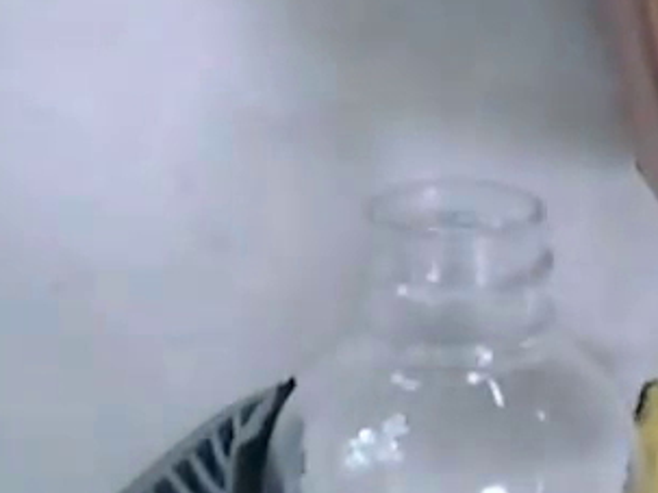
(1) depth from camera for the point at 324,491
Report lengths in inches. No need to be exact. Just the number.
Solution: 5
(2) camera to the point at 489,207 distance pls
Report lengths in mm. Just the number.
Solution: 124
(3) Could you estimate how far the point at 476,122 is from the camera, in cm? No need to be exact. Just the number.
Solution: 12
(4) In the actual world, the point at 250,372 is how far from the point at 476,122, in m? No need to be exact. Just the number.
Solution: 0.04
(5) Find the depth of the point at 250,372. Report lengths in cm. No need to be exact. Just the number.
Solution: 13
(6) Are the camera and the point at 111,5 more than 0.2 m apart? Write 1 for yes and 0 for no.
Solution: 0
